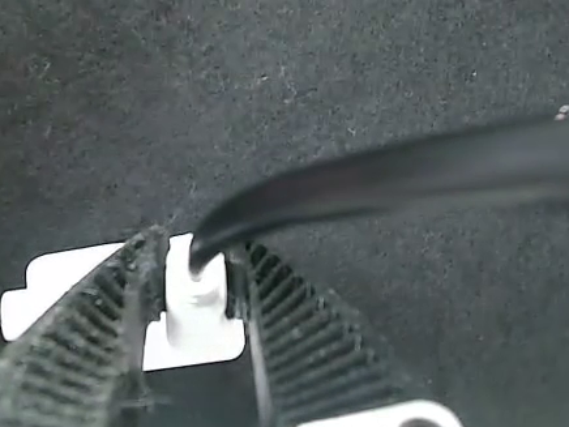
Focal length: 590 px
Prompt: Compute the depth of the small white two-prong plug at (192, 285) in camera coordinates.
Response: 0.119 metres

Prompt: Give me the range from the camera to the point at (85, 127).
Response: 0.151 metres

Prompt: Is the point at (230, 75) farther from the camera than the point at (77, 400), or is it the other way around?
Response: the point at (230, 75)

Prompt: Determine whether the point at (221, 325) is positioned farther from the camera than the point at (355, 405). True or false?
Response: true

